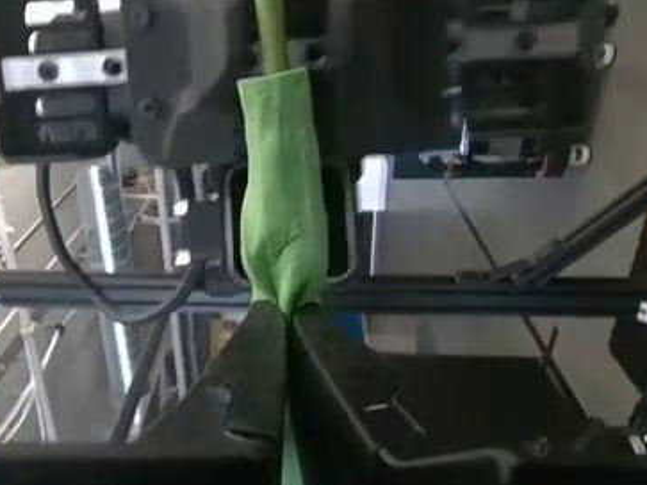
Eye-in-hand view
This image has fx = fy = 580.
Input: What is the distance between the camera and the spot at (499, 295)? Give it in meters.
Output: 0.64 m
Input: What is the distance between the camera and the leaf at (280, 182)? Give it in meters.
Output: 0.11 m
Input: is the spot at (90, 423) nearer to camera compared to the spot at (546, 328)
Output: No
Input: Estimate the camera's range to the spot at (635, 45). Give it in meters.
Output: 2.31 m
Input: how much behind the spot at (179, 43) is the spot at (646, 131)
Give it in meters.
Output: 2.13 m
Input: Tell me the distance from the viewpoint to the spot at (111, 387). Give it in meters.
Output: 4.45 m
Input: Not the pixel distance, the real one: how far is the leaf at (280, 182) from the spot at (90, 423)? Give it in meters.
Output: 4.52 m
